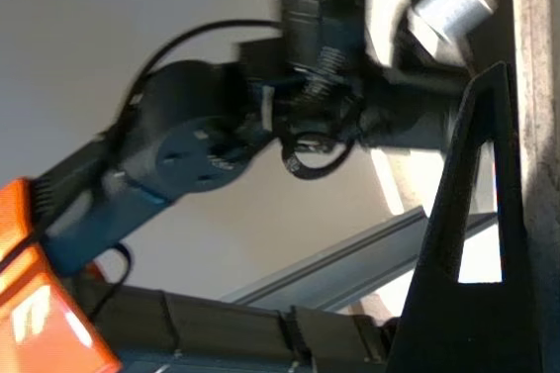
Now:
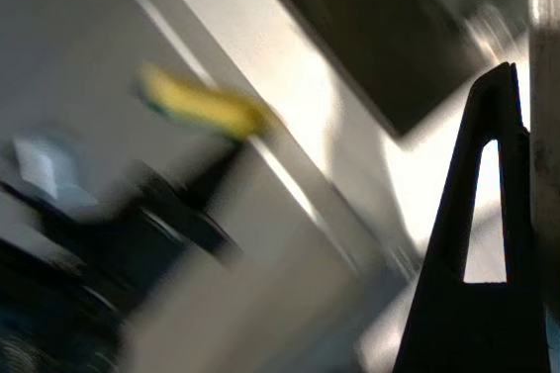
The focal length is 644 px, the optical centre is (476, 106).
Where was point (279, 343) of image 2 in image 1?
[306, 263]
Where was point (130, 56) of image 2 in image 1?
out of view
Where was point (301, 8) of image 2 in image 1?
out of view
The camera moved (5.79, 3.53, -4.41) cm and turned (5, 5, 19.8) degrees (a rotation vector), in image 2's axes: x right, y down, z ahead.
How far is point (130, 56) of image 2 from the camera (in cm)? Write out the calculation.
In image 1: out of view, so can't triangulate
Depth by eye ≈ 79.9 cm
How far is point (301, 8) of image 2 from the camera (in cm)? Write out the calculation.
In image 1: out of view, so can't triangulate
Depth by eye ≈ 76.2 cm
